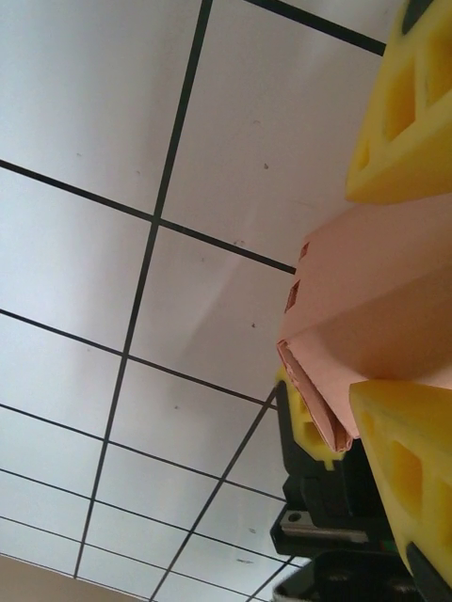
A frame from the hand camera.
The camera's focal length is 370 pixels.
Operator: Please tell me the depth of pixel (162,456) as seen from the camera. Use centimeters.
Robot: 30.0
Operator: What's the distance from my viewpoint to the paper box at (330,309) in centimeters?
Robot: 10.1
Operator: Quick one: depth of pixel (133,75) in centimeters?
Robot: 15.7
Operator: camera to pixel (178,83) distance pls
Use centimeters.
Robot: 15.6
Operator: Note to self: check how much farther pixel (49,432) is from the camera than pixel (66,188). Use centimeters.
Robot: 11.6
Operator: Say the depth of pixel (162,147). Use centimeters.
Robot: 17.1
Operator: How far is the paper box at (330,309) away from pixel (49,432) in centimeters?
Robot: 29.0
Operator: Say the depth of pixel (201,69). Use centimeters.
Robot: 15.2
